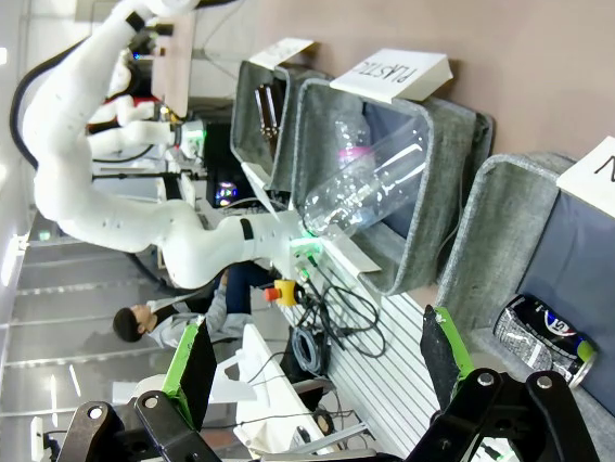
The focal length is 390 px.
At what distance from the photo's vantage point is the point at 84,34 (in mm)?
3468

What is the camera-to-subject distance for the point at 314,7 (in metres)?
0.658

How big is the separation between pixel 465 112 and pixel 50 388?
3.203 metres

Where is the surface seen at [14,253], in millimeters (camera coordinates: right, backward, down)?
(-3043, -3297, 227)

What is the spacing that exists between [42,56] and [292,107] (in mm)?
4365

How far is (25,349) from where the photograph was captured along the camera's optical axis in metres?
2.551

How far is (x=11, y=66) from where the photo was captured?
3011 mm

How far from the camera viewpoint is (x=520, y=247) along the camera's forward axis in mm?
352

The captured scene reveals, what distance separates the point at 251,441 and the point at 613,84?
121.6 cm

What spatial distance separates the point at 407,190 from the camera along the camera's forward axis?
0.436 metres

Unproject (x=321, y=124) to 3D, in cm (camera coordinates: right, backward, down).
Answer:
(2.2, -59.3, -16.5)

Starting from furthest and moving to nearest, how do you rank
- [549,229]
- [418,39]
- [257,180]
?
[257,180], [418,39], [549,229]

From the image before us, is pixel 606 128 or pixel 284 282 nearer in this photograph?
pixel 606 128

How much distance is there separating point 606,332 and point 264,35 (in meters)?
0.879

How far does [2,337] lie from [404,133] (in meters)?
3.532

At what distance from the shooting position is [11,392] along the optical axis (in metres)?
2.185

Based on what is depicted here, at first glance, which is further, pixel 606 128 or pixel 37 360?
pixel 37 360

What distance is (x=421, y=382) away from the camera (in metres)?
0.686

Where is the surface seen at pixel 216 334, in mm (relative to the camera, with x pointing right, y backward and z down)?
(-542, -2250, 616)

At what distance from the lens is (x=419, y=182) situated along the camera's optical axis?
0.422 metres

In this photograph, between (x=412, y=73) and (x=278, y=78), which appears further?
(x=278, y=78)

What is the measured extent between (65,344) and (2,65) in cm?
274.5

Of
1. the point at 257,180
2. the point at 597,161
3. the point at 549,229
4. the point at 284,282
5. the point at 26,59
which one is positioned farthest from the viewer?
the point at 26,59
